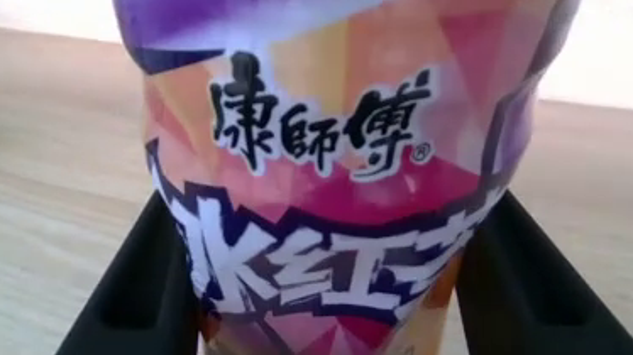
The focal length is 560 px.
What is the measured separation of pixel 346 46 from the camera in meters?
0.06

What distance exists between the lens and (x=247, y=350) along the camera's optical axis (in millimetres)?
93

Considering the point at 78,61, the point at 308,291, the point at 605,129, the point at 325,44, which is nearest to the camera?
the point at 325,44

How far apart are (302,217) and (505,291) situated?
3.8cm

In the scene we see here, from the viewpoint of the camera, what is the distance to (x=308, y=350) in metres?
0.09

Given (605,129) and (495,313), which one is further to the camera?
(605,129)

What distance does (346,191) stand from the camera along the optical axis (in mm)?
71

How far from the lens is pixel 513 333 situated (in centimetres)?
8.4

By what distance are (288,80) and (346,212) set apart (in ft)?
0.06

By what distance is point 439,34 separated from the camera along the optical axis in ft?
0.20

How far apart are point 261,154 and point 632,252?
10.55 inches

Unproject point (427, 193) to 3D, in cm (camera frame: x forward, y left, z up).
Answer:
(7.4, -1.5, -0.2)

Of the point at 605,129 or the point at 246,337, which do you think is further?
the point at 605,129

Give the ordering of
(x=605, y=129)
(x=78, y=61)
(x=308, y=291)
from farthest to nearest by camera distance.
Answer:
1. (x=78, y=61)
2. (x=605, y=129)
3. (x=308, y=291)

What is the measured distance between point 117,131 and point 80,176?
60 mm

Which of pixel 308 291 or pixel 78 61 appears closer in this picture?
pixel 308 291

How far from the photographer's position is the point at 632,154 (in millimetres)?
348

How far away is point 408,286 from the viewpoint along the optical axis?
8.5 centimetres

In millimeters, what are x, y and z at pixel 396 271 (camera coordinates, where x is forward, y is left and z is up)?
(82, -12, -14)

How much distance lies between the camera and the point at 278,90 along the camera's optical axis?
0.06 meters

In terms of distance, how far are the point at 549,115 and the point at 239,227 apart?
363 mm

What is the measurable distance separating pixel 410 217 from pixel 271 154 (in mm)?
21

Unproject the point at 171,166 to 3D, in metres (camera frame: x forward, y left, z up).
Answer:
(0.077, 0.020, 0.001)
